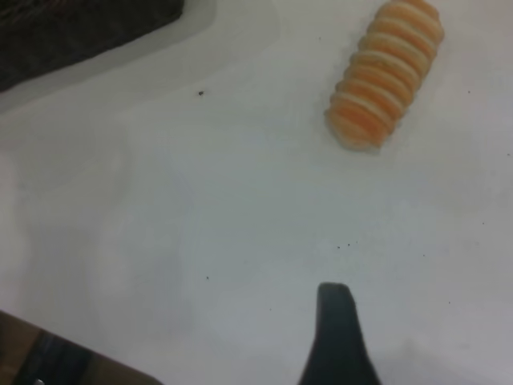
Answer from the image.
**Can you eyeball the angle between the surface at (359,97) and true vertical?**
82 deg

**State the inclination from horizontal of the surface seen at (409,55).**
22 deg

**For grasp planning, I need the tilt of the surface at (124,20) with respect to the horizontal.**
89 deg

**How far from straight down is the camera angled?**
19 deg

